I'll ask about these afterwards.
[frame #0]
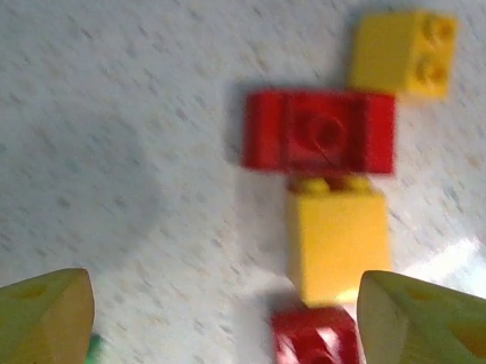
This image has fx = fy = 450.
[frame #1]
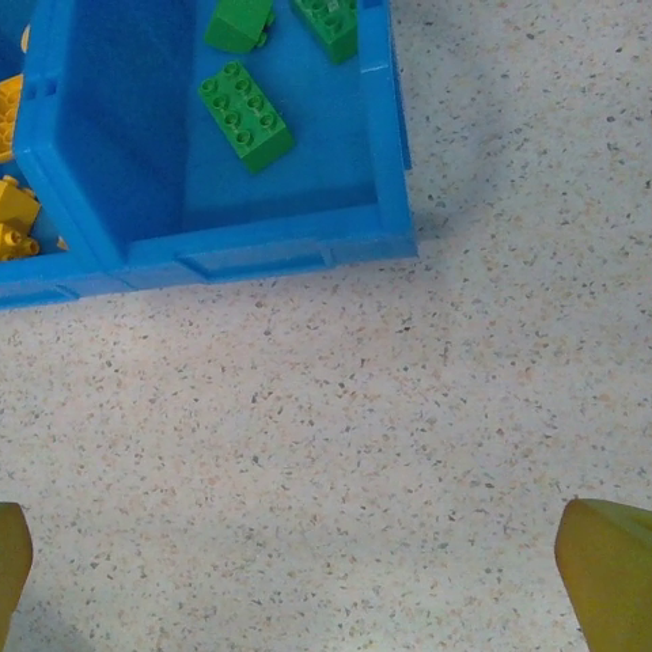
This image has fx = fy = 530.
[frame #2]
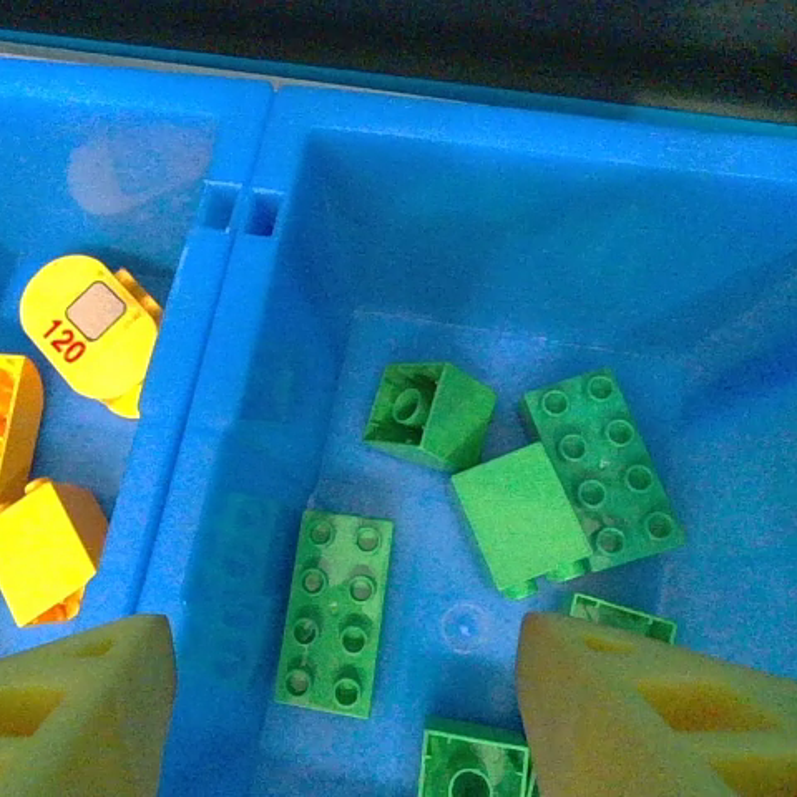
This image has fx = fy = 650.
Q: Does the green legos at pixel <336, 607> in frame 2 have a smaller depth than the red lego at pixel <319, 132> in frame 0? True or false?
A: false
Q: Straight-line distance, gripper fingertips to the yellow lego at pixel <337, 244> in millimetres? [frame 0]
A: 81 mm
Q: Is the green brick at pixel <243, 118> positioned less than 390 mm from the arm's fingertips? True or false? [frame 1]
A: true
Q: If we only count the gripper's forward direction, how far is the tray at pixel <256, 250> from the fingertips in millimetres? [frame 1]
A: 171 mm
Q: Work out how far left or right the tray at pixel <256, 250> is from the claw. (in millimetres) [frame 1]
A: left by 15 mm
